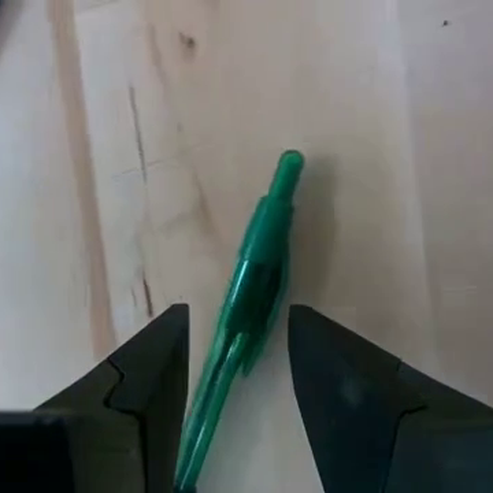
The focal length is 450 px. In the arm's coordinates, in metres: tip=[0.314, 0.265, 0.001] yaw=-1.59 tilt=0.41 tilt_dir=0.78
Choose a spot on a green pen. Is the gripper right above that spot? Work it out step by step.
Green pen: at (247, 296)
Where the gripper would land: (250, 324)
Gap right in the image ≈ -0.001 m
Gap up in the image ≈ 0.007 m
Image right, in the arm's axes = (cos(yaw), sin(yaw)) = (cos(-1.59), sin(-1.59)) = (-0.019, -1.000)
Image up, in the arm's axes = (-sin(yaw), cos(yaw)) = (1.000, -0.019)
Move = gap right × image right + gap up × image up = -0.001 × (-0.019, -1.000) + 0.007 × (1.000, -0.019) = (0.007, 0.001) m
Goal = tip + move = (0.314, 0.265) + (0.007, 0.001) = (0.321, 0.266) m
Length of the move = √(0.007² + 0.001²) = 0.007 m
Lined up (within 0.02 m)? 0.007 < 0.02, so yes
